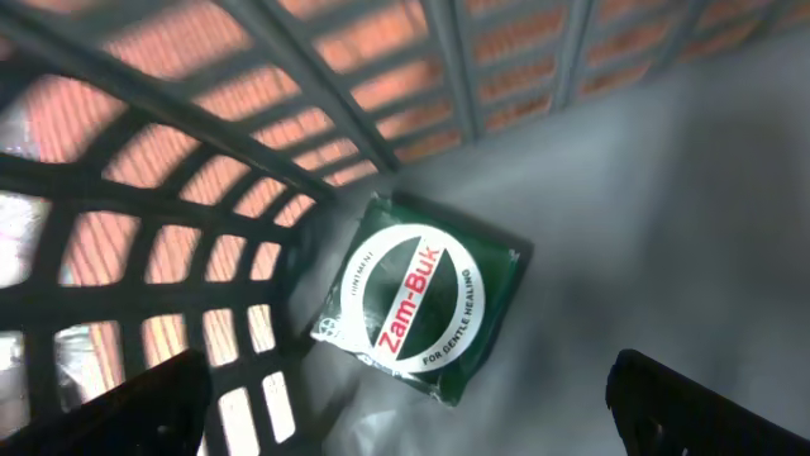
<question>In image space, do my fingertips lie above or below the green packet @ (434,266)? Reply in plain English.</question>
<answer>In the picture, the fingertips are below the green packet @ (434,266).</answer>
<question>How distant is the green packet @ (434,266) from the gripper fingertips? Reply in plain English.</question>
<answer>I estimate 6.8 cm.</answer>
